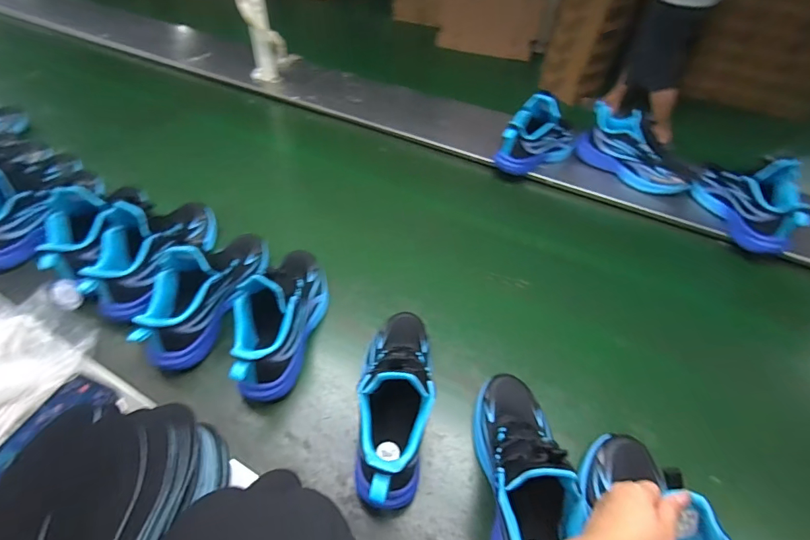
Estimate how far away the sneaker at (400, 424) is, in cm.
54.6
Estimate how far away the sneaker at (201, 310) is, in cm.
65.0
